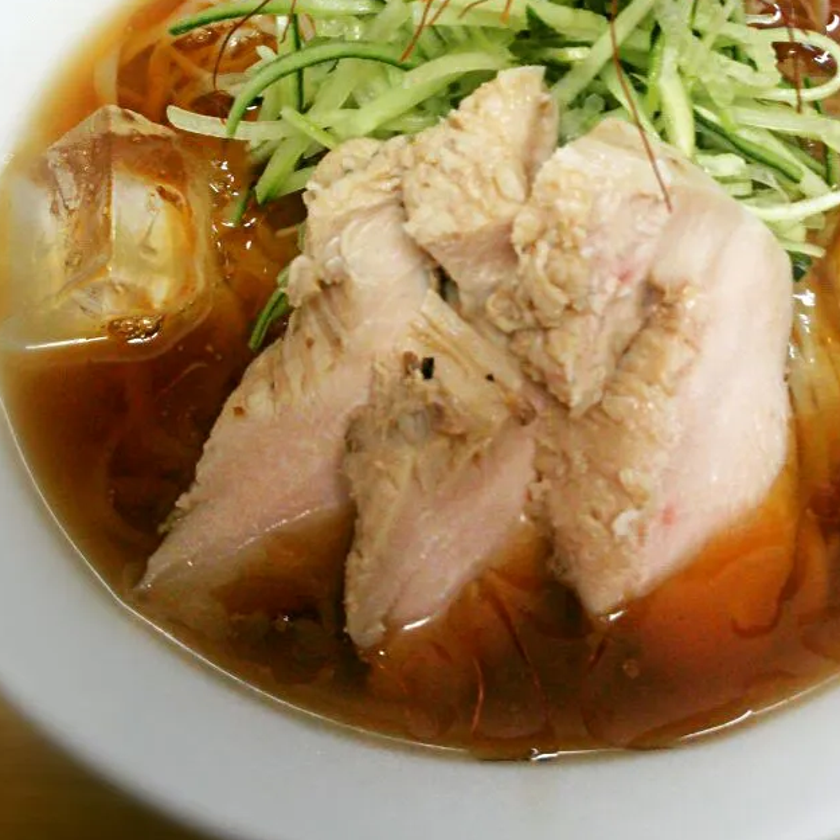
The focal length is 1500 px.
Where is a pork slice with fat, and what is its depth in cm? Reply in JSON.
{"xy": [297, 401], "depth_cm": 22.0}
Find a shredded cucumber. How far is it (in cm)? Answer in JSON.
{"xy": [550, 20], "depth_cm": 24.1}
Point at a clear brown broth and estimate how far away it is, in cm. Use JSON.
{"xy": [516, 609], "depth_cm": 22.7}
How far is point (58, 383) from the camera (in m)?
0.24
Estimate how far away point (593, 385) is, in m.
0.21
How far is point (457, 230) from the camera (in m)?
0.21
